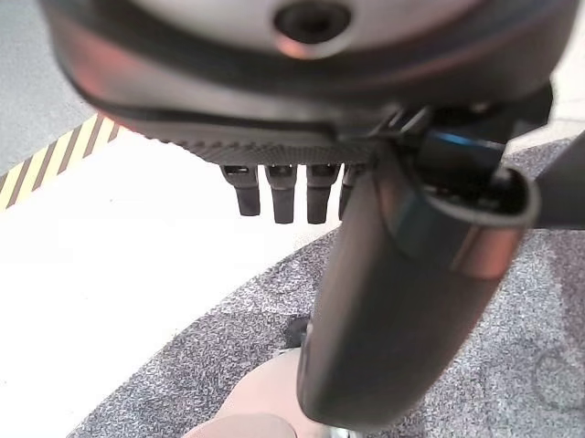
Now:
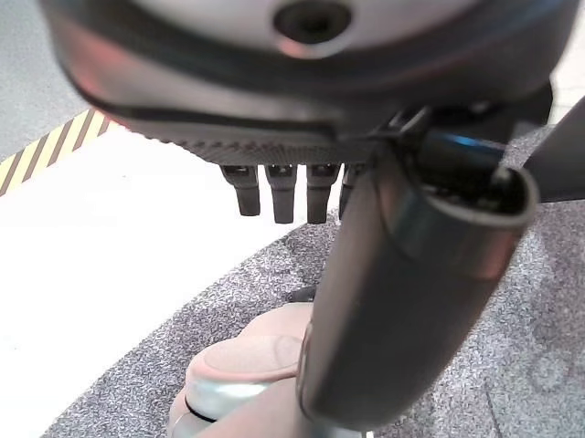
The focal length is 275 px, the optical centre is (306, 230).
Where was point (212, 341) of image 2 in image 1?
[204, 376]
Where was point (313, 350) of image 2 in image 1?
on the gripper
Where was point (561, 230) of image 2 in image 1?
[567, 254]
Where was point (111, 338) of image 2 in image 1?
[100, 373]
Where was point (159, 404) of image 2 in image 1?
out of view
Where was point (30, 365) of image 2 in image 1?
[21, 400]
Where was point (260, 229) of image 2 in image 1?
[253, 256]
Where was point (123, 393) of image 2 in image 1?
[115, 430]
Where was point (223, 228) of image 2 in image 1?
[214, 255]
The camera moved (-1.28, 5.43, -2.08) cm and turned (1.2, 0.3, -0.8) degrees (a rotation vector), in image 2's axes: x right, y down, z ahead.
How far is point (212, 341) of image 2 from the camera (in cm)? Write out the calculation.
Match in image 1: (204, 376)
Lens distortion: small
Without the rotation = (204, 376) rotated by (-1.2, -0.3, 0.8) degrees = (199, 382)
Disparity in y = 382 - 341 = 41 px
Pixels from centre = 382 - 230 = 152 px
Depth = (focal length · move down - pixels from centre · move ahead) / disparity = (275 · 5.43 - 152 · (-2.08)) / 41 = (1493.25 - (-316.16)) / 41 = 1809.41 / 41 = 44.1 cm
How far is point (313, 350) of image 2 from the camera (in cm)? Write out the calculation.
Match in image 1: it moves with the camera, so can't triangulate
Estimated depth ≈ 7.3 cm
